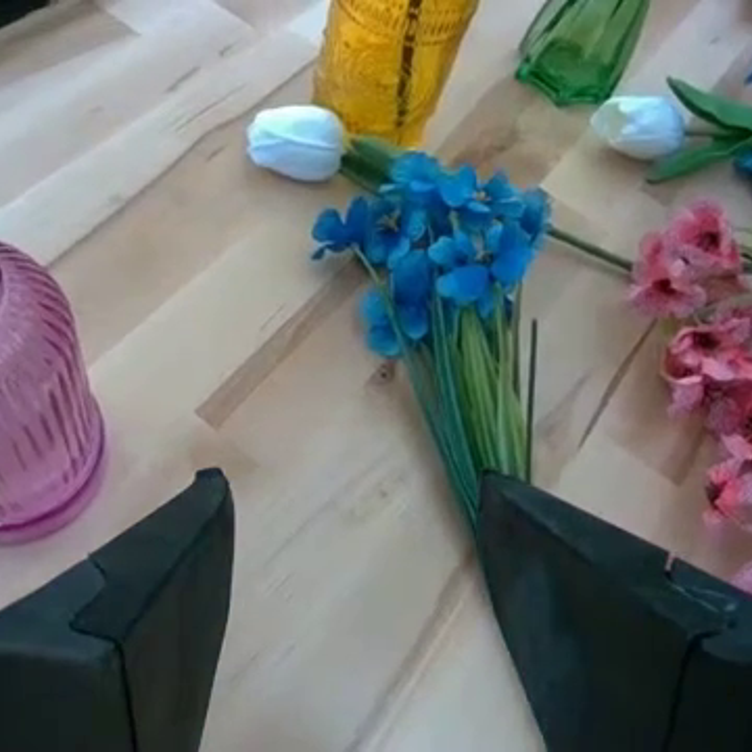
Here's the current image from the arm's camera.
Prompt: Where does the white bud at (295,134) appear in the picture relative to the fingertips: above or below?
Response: Above.

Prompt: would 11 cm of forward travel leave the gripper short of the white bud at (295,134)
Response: Yep.

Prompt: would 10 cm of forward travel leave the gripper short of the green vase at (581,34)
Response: Yep.

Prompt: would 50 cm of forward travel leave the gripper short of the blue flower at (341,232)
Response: Nope.

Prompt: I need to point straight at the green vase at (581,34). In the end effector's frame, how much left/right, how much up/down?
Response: Right 14.6 cm; up 11.0 cm.

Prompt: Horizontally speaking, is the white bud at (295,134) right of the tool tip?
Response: Nope.

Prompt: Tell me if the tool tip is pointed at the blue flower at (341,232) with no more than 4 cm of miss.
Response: Yep.

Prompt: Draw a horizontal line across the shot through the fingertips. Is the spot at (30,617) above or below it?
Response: Below.

